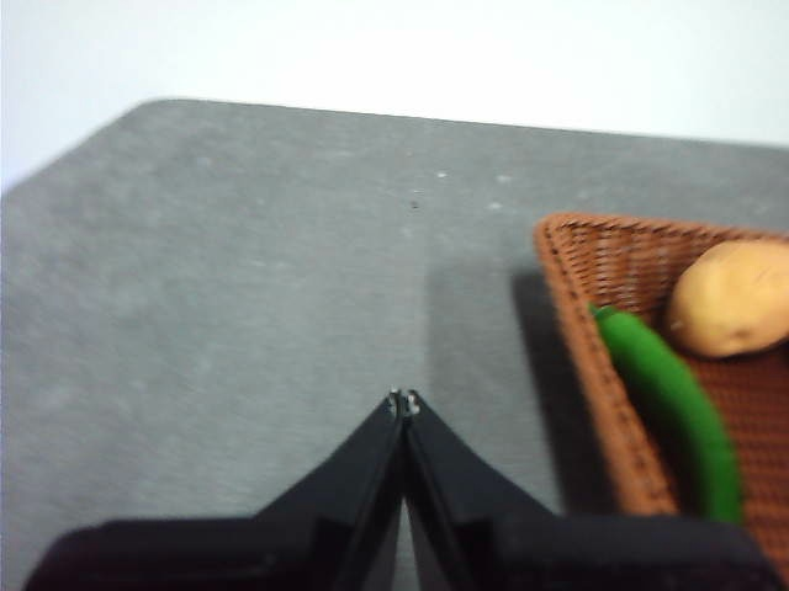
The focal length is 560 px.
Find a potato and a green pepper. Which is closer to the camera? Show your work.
Potato: at (730, 298), depth ≈ 30.4 cm
Green pepper: at (670, 399), depth ≈ 26.4 cm
Depths: 26.4 < 30.4
Answer: green pepper
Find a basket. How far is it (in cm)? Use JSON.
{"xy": [623, 261], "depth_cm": 36.8}
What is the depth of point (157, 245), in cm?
39.8
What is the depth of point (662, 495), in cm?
18.5
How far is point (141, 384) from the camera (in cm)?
28.5
